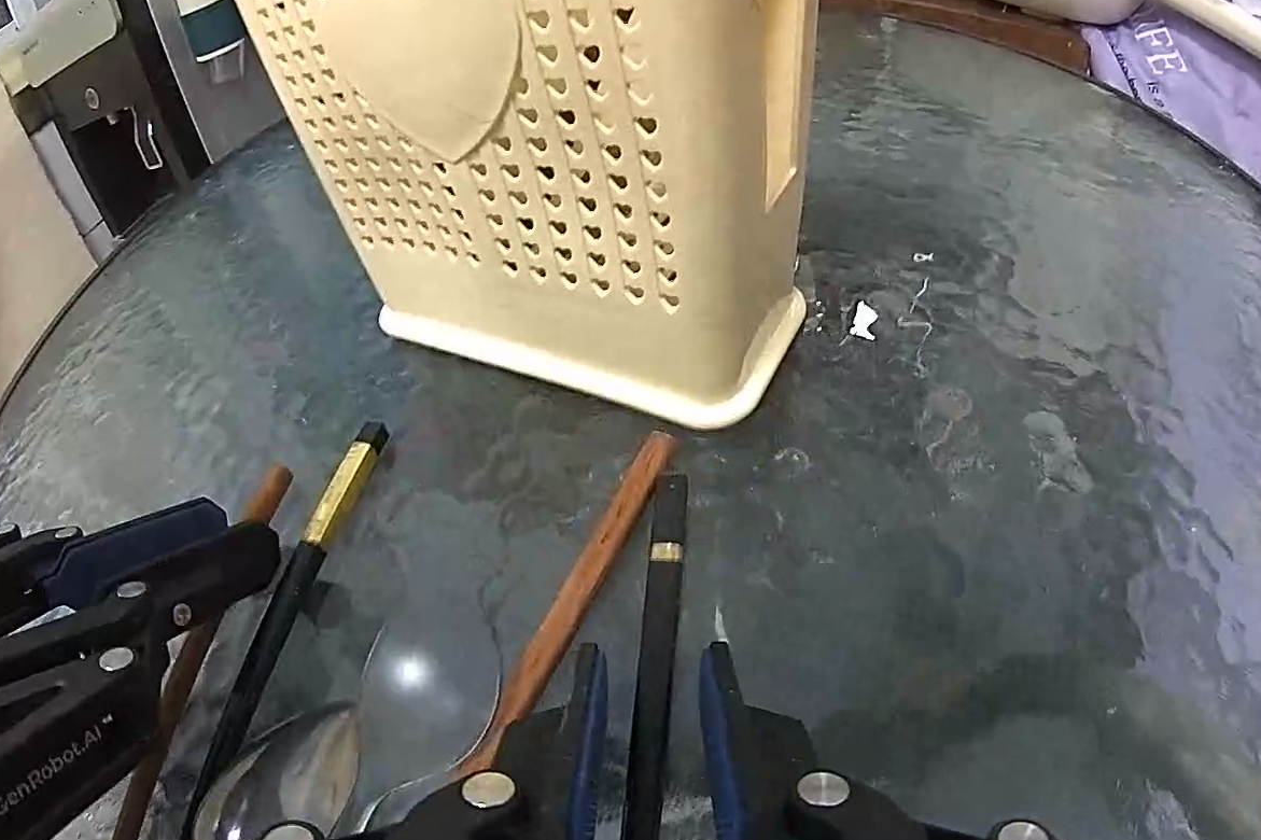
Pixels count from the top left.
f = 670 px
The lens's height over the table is 132mm.
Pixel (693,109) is 88mm above the table.
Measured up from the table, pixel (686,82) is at 93mm.
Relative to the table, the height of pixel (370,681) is 0mm.
